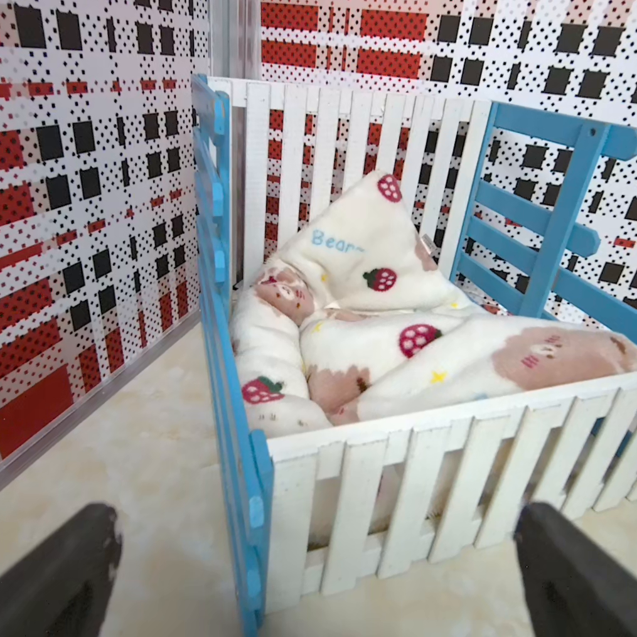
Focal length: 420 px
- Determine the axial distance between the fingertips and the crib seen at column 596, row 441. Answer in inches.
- That'd be 4.5 in.
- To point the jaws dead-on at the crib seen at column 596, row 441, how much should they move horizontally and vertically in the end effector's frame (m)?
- It's 0.160 m right and 0.091 m down in the gripper's frame.
